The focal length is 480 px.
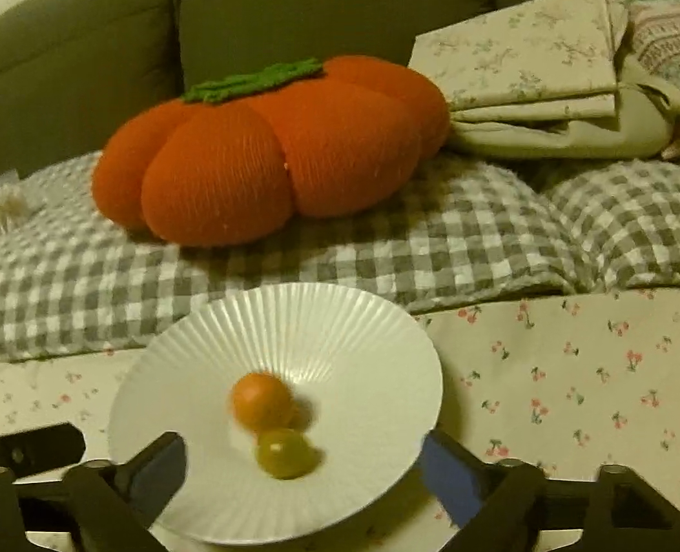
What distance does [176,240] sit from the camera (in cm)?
38.0

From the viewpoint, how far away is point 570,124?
45.6 centimetres

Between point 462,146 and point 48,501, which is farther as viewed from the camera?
point 462,146

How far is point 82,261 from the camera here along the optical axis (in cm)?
42.3

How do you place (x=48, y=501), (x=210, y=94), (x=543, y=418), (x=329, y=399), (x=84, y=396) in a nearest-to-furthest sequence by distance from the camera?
(x=48, y=501)
(x=543, y=418)
(x=329, y=399)
(x=84, y=396)
(x=210, y=94)

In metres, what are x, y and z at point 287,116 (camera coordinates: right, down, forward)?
(-0.041, -0.129, 0.374)

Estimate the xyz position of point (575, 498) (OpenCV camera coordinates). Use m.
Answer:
(0.045, 0.040, 0.075)

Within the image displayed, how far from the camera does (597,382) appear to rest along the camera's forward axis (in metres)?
0.290

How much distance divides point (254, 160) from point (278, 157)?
18 mm

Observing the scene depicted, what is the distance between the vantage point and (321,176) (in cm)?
36.2

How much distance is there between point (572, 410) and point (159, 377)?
0.281m

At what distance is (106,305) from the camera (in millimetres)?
395

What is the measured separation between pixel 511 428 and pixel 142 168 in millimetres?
348

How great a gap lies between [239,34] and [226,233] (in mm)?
583

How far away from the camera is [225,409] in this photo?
1.033 ft

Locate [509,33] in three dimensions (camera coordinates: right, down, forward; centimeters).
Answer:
(22.2, -31.8, 54.3)

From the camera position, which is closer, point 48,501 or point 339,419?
point 48,501

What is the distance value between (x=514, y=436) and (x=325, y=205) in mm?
220

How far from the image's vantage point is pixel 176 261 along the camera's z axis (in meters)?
0.406

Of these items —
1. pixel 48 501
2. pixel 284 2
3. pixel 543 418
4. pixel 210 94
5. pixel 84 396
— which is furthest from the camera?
pixel 284 2

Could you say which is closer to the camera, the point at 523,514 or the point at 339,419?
the point at 523,514

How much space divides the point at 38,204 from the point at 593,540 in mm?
791

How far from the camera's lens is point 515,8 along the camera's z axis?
1.841 ft
